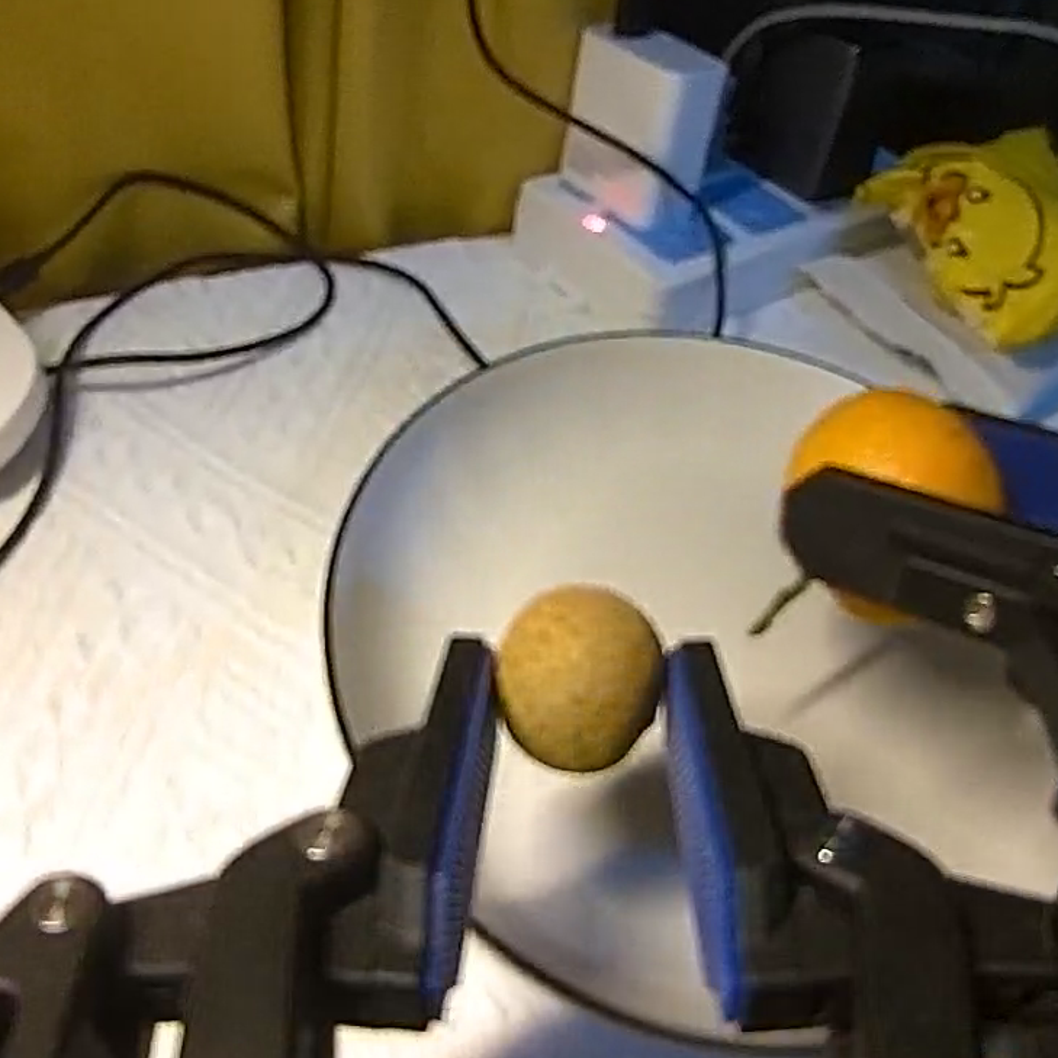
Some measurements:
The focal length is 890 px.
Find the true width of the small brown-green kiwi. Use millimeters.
Edge to edge, the small brown-green kiwi spans 21 mm.

